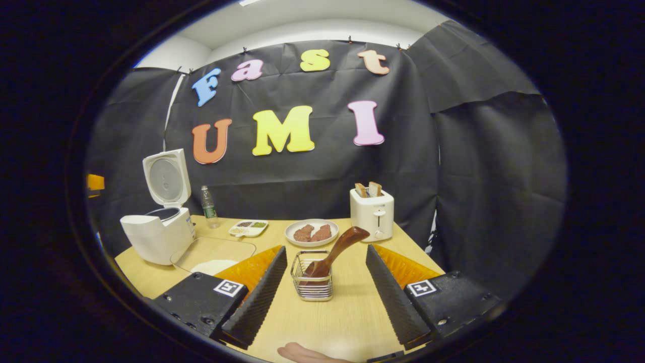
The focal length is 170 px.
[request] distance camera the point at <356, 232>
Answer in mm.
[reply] 224 mm
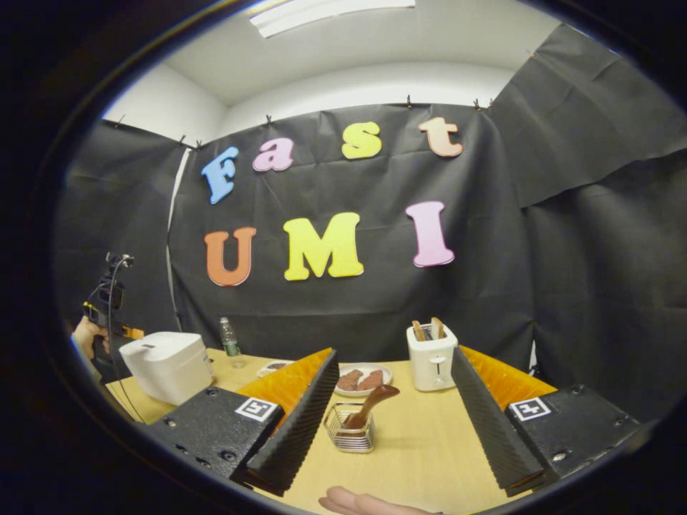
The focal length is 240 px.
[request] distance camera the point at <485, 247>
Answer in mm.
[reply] 784 mm
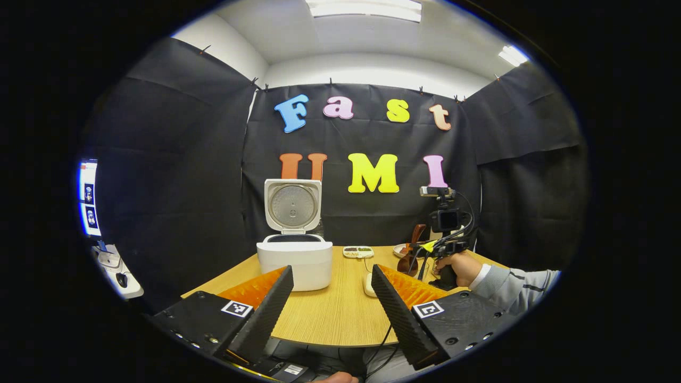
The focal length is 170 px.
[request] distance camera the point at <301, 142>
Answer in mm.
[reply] 1064 mm
